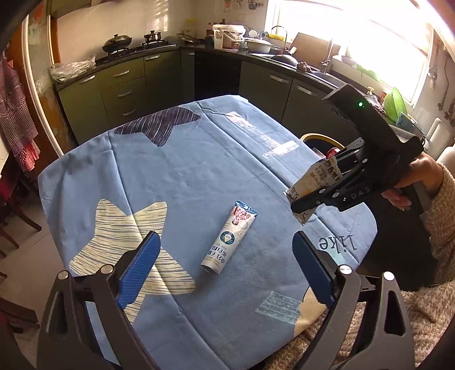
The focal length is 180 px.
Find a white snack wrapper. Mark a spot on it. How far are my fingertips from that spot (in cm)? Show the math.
Where the fingertips would meet: at (225, 232), depth ≈ 13.1 cm
White snack wrapper: at (242, 216), depth ≈ 25.5 cm
Forward = object depth - fingertip depth = 25.5 - 13.1 = 12.4 cm
Right of the fingertips ≈ 2.5 cm
Down from the fingertips ≈ 0.9 cm
Straight-line distance = √(forward² + right² + down²) = √(12.4² + 2.5² + 0.9²) = 12.7 cm
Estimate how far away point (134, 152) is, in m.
0.349
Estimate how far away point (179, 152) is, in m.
0.357
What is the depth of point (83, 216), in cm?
24.1
